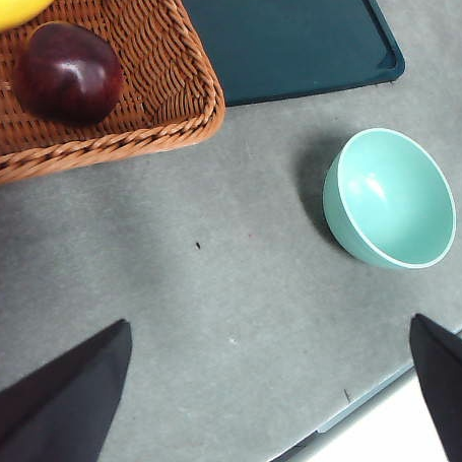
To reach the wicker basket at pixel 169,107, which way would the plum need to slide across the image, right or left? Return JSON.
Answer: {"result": "right"}
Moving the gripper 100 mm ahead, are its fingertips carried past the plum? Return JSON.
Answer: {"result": false}
